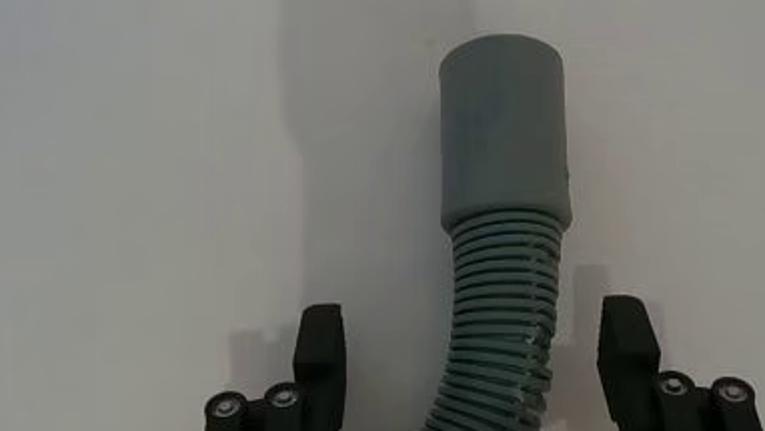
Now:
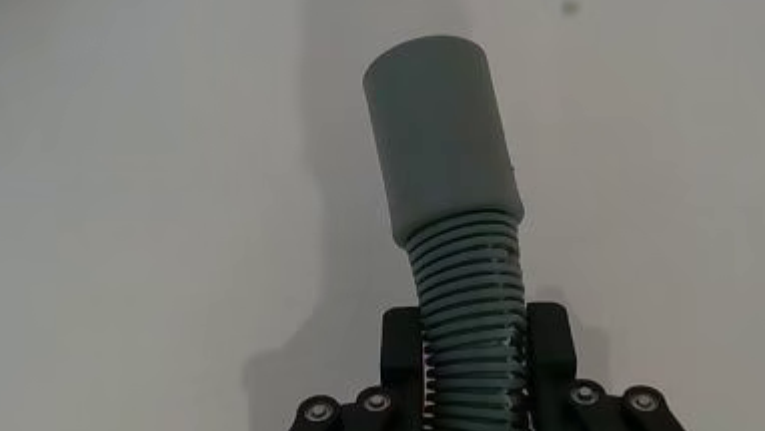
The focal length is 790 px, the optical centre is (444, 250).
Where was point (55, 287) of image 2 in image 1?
[12, 210]
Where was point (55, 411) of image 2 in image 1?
[19, 343]
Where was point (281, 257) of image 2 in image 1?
[255, 170]
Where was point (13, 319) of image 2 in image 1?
out of view
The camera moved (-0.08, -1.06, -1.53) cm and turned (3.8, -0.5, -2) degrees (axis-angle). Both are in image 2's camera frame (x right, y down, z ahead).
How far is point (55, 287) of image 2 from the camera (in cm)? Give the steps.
Same point in image 1: (12, 210)
Lens distortion: small
Without the rotation = (12, 210) rotated by (-3.8, 0.5, 2) degrees = (22, 248)
Shift in y = 248 - 287 = -39 px
Pixels from centre = 248 - 250 = -2 px
Depth = (focal length · move down - pixels from centre · move ahead) / shift = (790 · (-1.06) - (-2) · (-1.53)) / (-39) = (-837.4 - 3.06) / (-39) = -840.46 / (-39) = 21.6 cm
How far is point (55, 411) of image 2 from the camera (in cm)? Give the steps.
Same point in image 1: (19, 343)
Lens distortion: small
Without the rotation = (19, 343) rotated by (-3.8, 0.5, 2) degrees = (20, 381)
Shift in x = 20 - 55 = -35 px
Pixels from centre = 20 - 444 = -424 px
Depth = (focal length · move right - pixels from centre · move ahead) / shift = (790 · (-0.08) - (-424) · (-1.53)) / (-35) = (-63.2 - 648.72) / (-35) = -711.92 / (-35) = 20.3 cm
